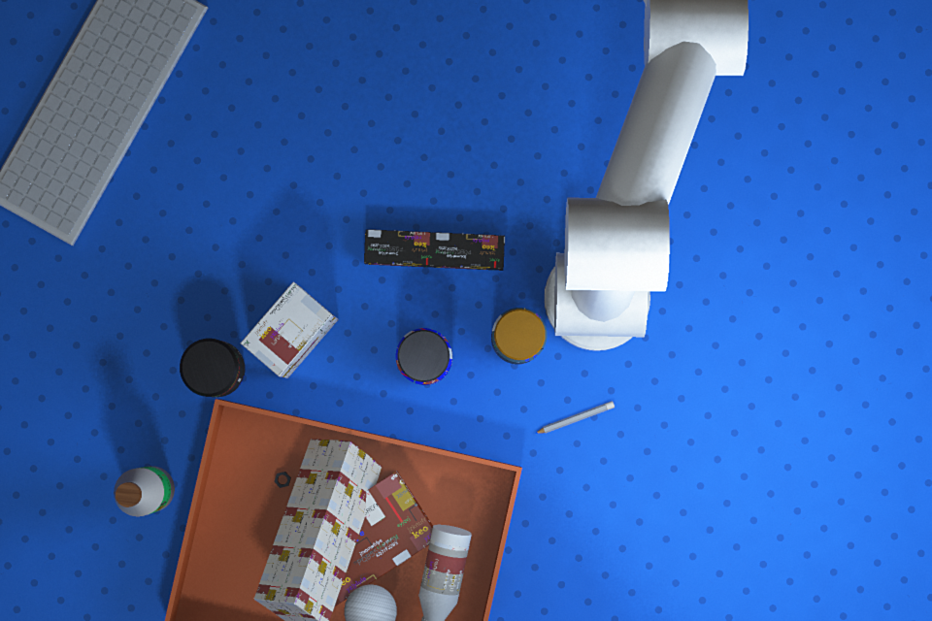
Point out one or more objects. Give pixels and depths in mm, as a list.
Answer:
- pencil (577, 417): 3274 mm
- jar (518, 336): 3135 mm

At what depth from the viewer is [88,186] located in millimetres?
3278

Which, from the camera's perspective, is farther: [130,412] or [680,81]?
[130,412]

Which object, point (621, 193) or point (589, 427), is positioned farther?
point (589, 427)

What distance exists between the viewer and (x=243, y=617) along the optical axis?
3269 millimetres

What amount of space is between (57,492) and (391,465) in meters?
0.436

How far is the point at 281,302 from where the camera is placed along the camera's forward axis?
3.129 metres

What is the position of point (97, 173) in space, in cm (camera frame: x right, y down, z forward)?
(-47.9, -17.9, 327.8)

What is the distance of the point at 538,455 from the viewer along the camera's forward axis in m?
3.281

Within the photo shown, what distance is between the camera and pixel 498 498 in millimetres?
3275

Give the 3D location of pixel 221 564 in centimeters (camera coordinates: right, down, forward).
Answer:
(-31.7, 32.9, 327.2)

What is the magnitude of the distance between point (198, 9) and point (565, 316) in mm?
637

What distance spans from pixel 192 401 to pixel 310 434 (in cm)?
15.9

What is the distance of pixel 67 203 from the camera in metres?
3.280

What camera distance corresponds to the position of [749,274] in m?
3.290

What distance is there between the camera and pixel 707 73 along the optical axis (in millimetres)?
2902

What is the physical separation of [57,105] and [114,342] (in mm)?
317
